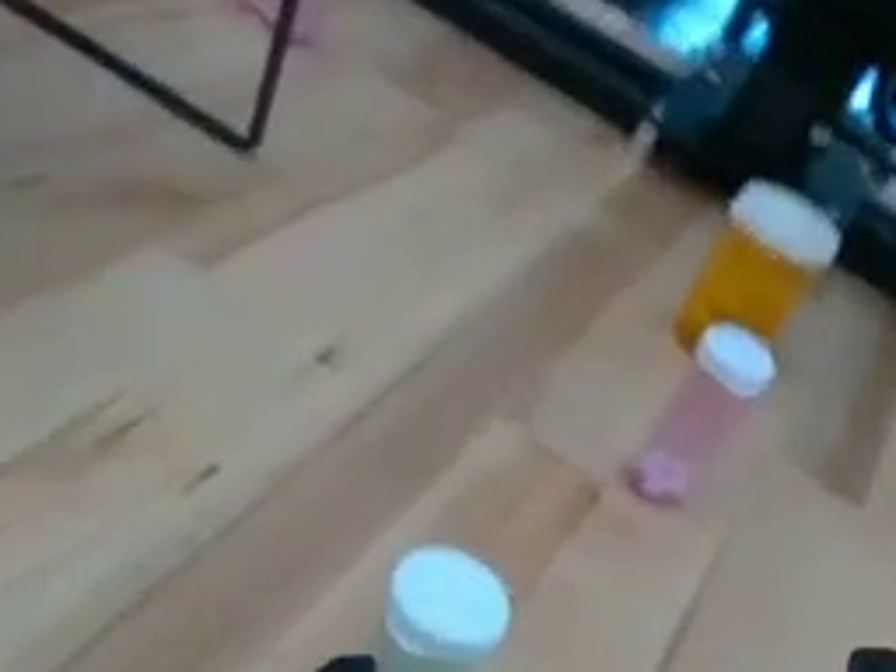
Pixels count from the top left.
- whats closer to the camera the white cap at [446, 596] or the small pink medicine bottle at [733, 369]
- The white cap.
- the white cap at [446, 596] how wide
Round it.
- ~1 in.
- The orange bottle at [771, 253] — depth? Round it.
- ~18 in.
